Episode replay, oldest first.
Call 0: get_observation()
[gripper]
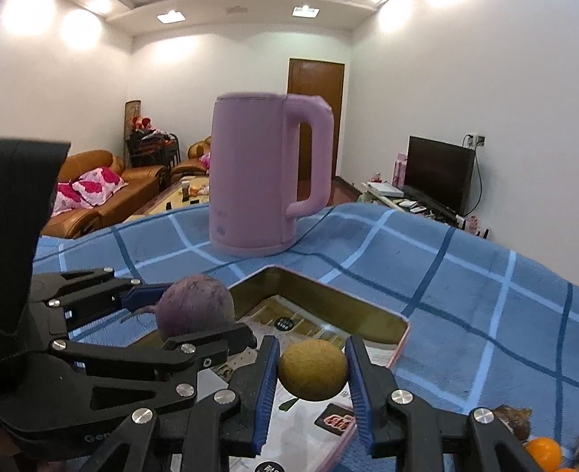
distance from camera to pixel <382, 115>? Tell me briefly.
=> The camera is 2.9 m from pixel <382, 115>.
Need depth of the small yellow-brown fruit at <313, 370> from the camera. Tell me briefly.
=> Roughly 0.1 m.
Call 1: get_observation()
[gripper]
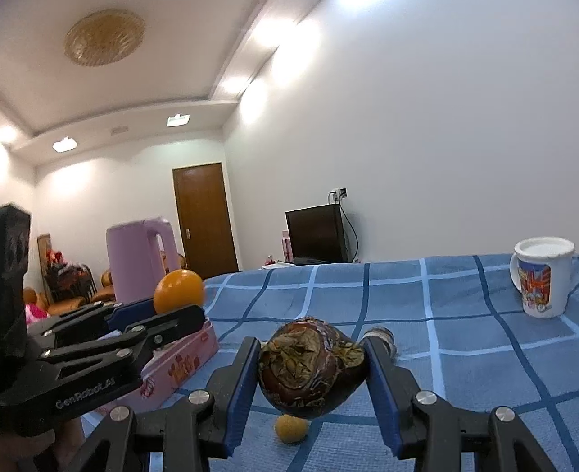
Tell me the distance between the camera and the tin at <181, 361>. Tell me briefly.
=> Roughly 0.3 m from the viewpoint.
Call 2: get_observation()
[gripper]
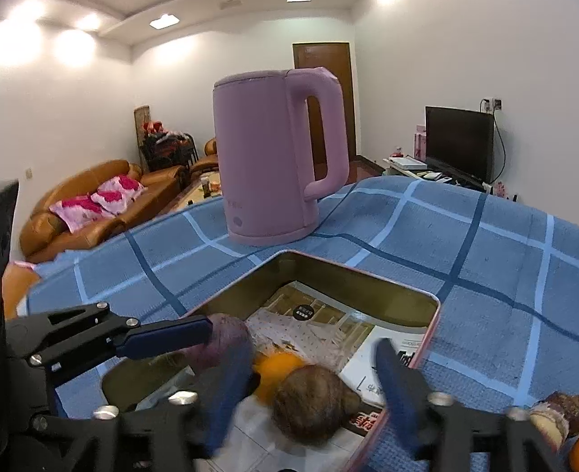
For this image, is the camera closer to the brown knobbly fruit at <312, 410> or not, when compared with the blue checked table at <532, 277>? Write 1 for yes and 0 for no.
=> 1
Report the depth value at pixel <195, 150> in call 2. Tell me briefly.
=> 4.0 m from the camera.
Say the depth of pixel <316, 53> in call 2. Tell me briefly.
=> About 3.7 m.
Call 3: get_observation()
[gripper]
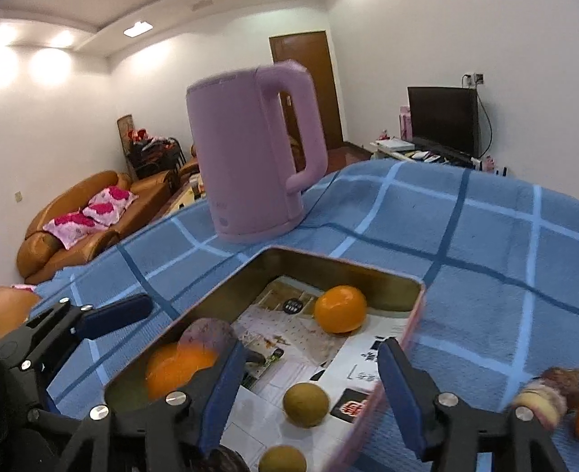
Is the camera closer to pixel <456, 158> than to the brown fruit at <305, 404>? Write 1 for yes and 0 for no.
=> 0
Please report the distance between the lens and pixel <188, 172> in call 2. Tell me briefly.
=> The camera is 3.5 m from pixel <188, 172> in call 2.
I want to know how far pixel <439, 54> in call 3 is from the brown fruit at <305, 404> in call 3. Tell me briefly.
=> My estimate is 2.3 m.
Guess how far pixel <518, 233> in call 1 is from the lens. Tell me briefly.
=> 0.9 m or so.
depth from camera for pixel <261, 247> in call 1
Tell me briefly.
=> Roughly 3.8 m.
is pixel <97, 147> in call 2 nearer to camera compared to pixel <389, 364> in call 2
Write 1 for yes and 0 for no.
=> 0
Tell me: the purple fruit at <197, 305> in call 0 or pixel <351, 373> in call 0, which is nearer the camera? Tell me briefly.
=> Should be pixel <351, 373> in call 0.
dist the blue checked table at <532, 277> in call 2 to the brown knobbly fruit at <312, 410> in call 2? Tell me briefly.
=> I get 0.3 m.
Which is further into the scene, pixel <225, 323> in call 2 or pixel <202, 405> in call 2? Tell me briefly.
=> I think pixel <225, 323> in call 2.
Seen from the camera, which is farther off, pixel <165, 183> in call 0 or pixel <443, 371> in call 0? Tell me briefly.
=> I think pixel <165, 183> in call 0.
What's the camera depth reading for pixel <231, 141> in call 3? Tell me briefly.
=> Its depth is about 0.3 m.
